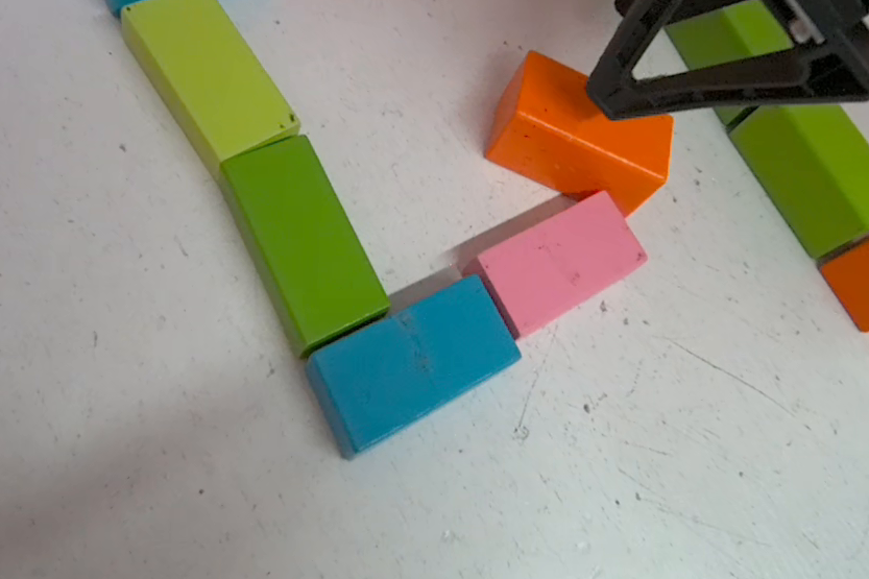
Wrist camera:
Q1. Planning a pinch grasp on the pink block located at (576, 254): how wide is it?
A1. around 28 millimetres

Q2. Judging by the image, how wide do you think the dark green block located at (326, 288) is?
A2. around 30 millimetres

Q3. Report the depth value at the pink block located at (576, 254).
A3. around 237 millimetres

Q4. Which has the larger distance to the camera, the orange block located at (555, 136) or the dark green block located at (326, 288)?
A4. the orange block

